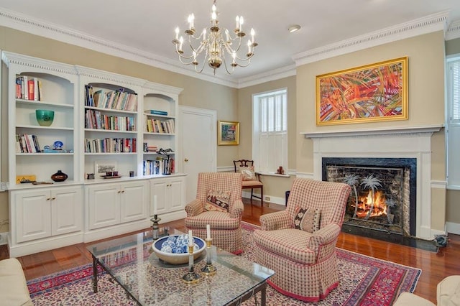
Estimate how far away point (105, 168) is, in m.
3.959
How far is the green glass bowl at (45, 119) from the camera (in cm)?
325.2
